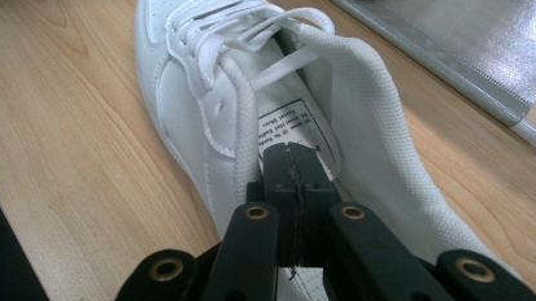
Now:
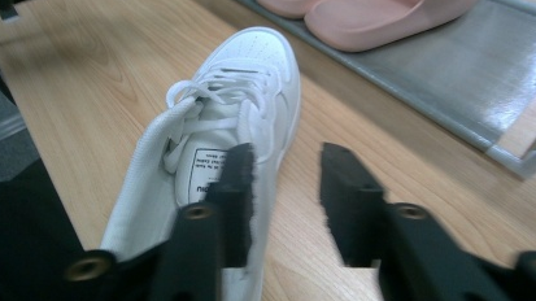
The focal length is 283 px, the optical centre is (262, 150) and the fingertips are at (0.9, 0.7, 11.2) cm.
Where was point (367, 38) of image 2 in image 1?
out of view
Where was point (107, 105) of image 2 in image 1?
[46, 58]
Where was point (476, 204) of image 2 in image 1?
[497, 190]
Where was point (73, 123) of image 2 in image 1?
[1, 82]
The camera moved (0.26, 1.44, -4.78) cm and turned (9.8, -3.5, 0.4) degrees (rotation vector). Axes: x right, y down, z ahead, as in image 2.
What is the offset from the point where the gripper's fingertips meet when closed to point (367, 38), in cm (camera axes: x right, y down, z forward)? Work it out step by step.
Same point in image 1: out of view, so can't triangulate
Depth ≈ 30.4 cm
Right of the camera = (x − centre x) × depth / focal length = (367 − 262) × 30.4 / 283 = 11.3 cm
Down from the camera = (y − centre y) × depth / focal length = (38 − 150) × 30.4 / 283 = -12.0 cm
From the fingertips = (right, down, depth) − fingertips = (11.3, -12.0, 30.4) − (0.9, 0.7, 11.2) = (10.4, -12.7, 19.2) cm
Would the fingertips close on that exact spot? no
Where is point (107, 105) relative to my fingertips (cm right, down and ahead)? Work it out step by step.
Same point in image 1: (46, 58)
Lens distortion: small
Corrected for the turn = (46, 58) rotated by (-9.8, 3.5, -0.4) degrees = (79, 113)
Shift in x = 79 − 107 = -28 px
Pixels from centre = 79 − 262 = -183 px
Depth = (focal length × move right − pixels from centre × move ahead) / shift = (283 × 0.26 − (-183) × (-4.78)) / (-28) = (73.58 − 874.74) / (-28) = -801.16 / (-28) = 28.6 cm
Right of the camera ≈ -15.9 cm
Down from the camera ≈ -4.5 cm
From the fingertips = (right, down, depth) − fingertips = (-15.9, -4.5, 28.6) − (0.9, 0.7, 11.2) = (-16.8, -5.2, 17.4) cm
Would the fingertips close on that exact spot? no
